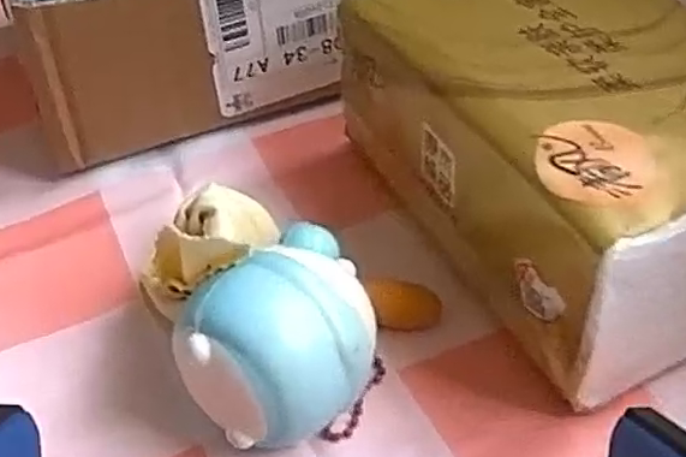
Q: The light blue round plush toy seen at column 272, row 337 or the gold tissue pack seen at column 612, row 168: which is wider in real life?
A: The gold tissue pack
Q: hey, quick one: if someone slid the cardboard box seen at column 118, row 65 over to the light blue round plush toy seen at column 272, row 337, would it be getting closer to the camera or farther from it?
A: Closer
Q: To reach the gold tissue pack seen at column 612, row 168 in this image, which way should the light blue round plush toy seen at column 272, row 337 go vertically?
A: Up
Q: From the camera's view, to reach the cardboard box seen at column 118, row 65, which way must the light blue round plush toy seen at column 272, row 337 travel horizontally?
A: Left
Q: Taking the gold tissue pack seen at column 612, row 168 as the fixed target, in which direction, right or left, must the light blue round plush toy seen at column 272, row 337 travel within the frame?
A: Right
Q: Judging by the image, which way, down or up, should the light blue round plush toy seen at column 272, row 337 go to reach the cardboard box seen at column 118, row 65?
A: Up
